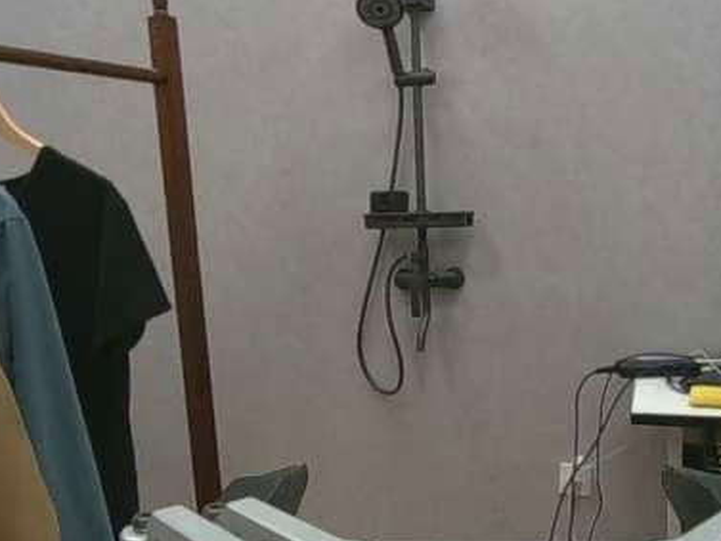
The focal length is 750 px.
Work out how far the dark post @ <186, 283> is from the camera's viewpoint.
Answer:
142 centimetres
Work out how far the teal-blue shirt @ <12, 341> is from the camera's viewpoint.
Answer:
92 centimetres
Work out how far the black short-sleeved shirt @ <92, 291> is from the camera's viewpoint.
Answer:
105 centimetres
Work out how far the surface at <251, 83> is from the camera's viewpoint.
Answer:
223 centimetres
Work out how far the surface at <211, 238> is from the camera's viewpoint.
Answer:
232 centimetres
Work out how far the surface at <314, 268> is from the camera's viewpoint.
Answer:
221 centimetres
